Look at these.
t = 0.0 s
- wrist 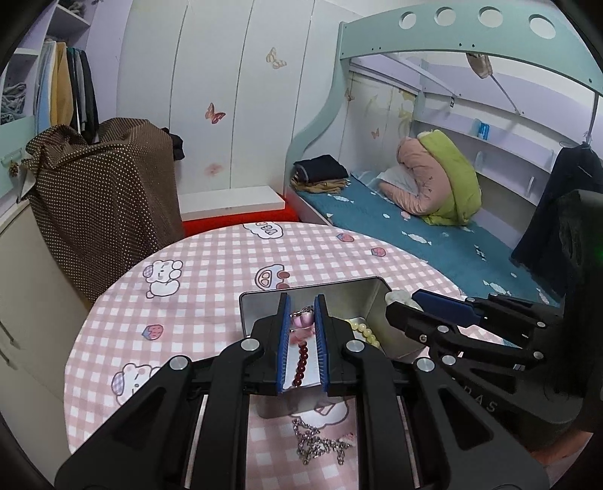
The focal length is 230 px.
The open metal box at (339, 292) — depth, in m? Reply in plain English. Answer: Looks like 0.22 m.
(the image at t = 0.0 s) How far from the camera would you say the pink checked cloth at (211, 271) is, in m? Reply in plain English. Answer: It's 0.30 m away.
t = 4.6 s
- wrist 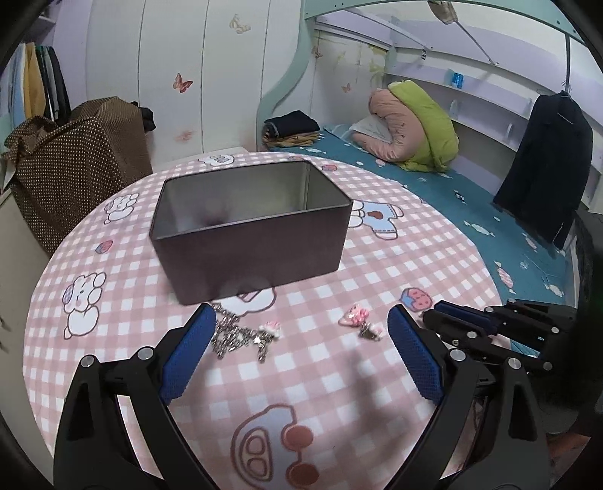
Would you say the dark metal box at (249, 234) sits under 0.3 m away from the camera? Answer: yep
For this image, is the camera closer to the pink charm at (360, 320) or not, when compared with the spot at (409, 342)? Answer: nope
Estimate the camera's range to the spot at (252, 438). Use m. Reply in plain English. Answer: It's roughly 0.09 m from the lens.
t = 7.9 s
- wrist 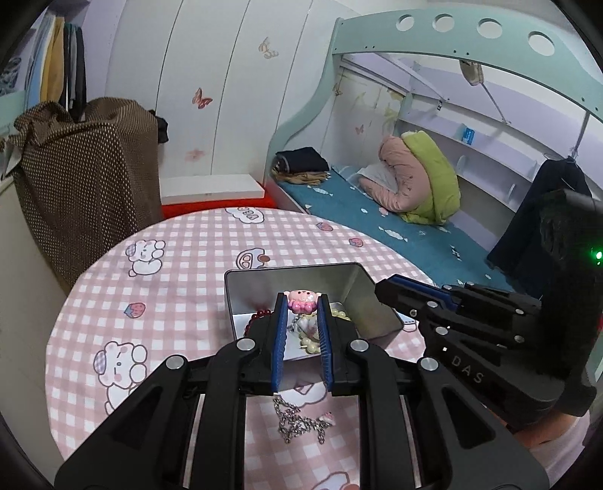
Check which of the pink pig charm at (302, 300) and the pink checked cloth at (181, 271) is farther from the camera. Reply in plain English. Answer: My answer is the pink checked cloth.
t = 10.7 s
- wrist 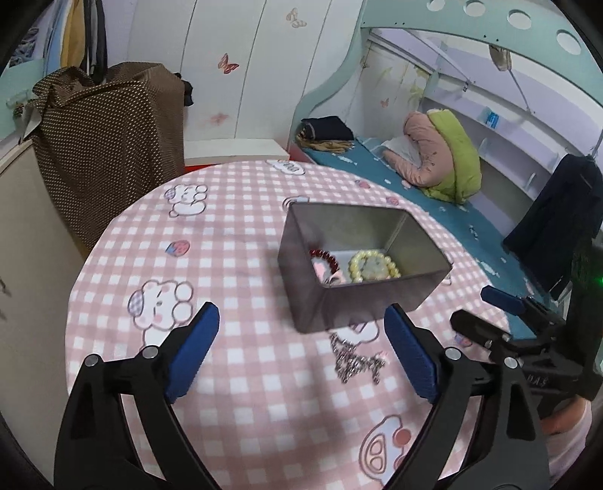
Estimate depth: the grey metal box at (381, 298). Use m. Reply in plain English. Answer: It's 0.17 m away.
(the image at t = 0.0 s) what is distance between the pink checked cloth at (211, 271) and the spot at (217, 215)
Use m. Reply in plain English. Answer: Best guess: 0.96 m.
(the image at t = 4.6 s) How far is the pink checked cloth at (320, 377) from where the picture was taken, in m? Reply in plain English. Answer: Roughly 0.13 m from the viewpoint.
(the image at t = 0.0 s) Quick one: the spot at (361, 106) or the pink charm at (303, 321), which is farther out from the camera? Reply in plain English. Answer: The spot at (361, 106) is the more distant one.
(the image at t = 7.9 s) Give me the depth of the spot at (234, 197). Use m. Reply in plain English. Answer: Depth: 1.23 m.
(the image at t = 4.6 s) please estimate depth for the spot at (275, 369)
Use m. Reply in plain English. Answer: Maybe 0.13 m.
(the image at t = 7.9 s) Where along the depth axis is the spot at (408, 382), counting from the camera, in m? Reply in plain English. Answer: That's 0.06 m.
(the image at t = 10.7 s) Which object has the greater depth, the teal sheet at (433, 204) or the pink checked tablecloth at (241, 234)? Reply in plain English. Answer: That would be the teal sheet.
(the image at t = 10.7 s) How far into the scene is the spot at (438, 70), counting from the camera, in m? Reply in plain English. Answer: Close to 1.33 m.
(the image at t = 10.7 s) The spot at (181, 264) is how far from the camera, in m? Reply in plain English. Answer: I'd say 0.21 m.
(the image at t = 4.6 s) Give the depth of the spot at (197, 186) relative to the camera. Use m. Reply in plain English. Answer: 0.20 m from the camera.
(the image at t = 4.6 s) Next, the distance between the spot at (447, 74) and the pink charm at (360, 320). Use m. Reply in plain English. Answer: Roughly 1.83 m in a straight line.
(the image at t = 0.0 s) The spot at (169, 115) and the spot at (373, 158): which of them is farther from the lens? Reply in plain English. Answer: The spot at (373, 158) is the more distant one.
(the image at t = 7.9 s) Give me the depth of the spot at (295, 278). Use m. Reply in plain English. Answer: Depth: 0.23 m.
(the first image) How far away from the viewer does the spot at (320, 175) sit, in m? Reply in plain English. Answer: I'd estimate 1.36 m.
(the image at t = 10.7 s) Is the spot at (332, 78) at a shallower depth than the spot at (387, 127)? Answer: yep
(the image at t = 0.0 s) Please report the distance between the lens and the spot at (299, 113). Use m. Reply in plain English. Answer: About 1.34 m from the camera.
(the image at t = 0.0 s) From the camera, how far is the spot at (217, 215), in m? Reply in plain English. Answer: Around 1.18 m.
